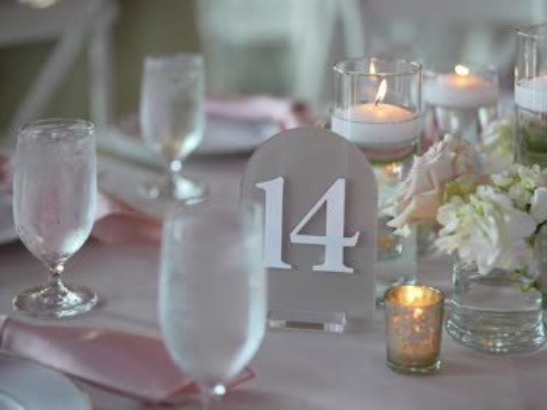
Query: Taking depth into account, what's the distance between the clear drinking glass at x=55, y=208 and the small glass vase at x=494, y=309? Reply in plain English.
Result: The Euclidean distance from the clear drinking glass at x=55, y=208 to the small glass vase at x=494, y=309 measures 40 centimetres.
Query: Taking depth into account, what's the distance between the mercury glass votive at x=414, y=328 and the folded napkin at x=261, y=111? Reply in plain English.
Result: The Euclidean distance from the mercury glass votive at x=414, y=328 to the folded napkin at x=261, y=111 measures 76 centimetres.
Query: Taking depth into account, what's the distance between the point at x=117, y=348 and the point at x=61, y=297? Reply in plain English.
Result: The Euclidean distance from the point at x=117, y=348 to the point at x=61, y=297 measures 17 centimetres.
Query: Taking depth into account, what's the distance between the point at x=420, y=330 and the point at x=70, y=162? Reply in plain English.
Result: The Euclidean distance from the point at x=420, y=330 to the point at x=70, y=162 measures 35 centimetres.
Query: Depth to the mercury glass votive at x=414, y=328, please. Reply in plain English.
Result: The depth of the mercury glass votive at x=414, y=328 is 140 centimetres.
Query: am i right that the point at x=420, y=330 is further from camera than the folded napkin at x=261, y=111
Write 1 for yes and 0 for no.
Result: 0
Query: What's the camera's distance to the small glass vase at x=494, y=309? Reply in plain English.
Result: Judging by eye, the small glass vase at x=494, y=309 is 147 centimetres from the camera.
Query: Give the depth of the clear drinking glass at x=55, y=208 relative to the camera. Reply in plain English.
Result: The z-distance from the camera to the clear drinking glass at x=55, y=208 is 151 centimetres.
